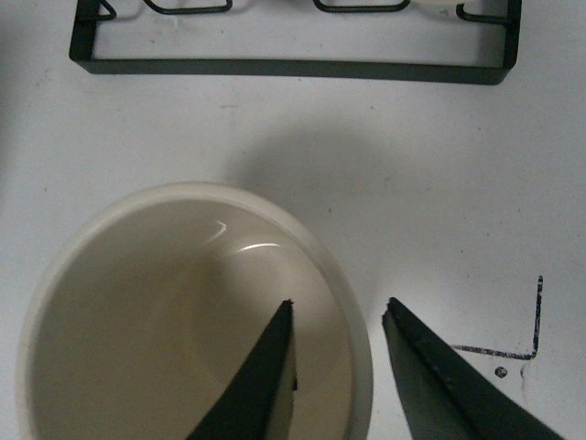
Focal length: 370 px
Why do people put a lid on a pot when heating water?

A lid keeps the heat in, so the water boils faster.

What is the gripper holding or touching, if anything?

Possibly the cream container's rim; contact isn't clear.

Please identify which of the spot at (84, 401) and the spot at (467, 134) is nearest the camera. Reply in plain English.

That would be the spot at (84, 401).

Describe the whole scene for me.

A round, cream-coloured container like a cup or bowl sits on a pale surface with small specks and some dark marks on it. Two dark gripper fingers reach in from the bottom edge, one on each side of the container's rim. Along the top is part of a dark rack or frame with bent wire pieces.

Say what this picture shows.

It shows a close view from above of a cream-coloured round container on a pale surface, with dark gripper fingers around its rim and a dark wire rack at the top.

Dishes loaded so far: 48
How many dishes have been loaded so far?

So far, 48 dishes have been loaded.

